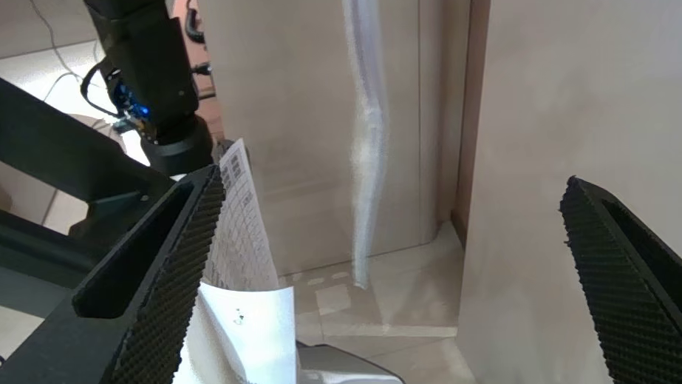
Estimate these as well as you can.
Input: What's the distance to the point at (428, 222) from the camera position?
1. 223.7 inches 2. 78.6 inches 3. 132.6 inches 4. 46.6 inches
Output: 4
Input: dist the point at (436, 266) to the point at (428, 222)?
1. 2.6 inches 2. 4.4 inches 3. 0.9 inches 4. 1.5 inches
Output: 2
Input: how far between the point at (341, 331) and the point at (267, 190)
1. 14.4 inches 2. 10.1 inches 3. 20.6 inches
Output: 1
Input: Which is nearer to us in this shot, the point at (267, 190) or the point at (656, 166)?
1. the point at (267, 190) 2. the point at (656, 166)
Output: 2
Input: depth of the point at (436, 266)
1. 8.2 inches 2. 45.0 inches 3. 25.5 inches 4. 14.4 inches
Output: 2
